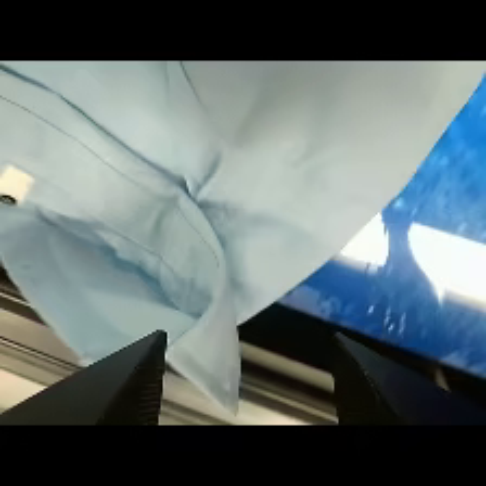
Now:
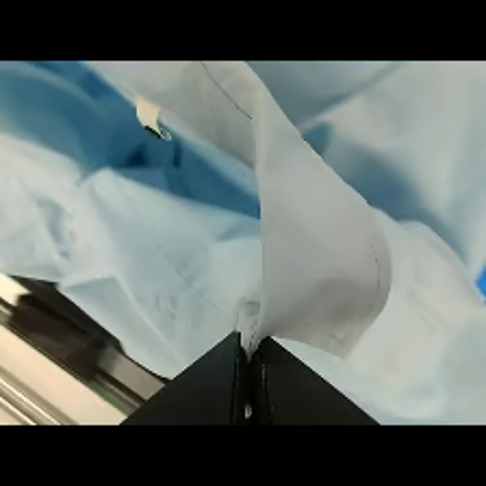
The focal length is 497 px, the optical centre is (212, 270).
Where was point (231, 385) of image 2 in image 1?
on the gripper
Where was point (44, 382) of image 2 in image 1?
out of view
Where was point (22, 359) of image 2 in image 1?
out of view
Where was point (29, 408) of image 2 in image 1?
out of view
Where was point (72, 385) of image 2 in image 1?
out of view
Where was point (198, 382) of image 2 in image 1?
on the gripper
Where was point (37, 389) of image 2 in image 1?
out of view
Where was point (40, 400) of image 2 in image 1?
out of view
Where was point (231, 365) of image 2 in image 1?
on the gripper
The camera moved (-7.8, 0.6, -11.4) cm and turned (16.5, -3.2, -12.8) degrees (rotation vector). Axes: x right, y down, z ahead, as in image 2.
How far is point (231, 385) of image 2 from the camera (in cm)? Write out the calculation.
In image 1: it moves with the camera, so can't triangulate
Depth by eye ≈ 12.0 cm
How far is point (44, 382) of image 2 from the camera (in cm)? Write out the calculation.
In image 1: out of view, so can't triangulate
Depth by eye ≈ 48.5 cm
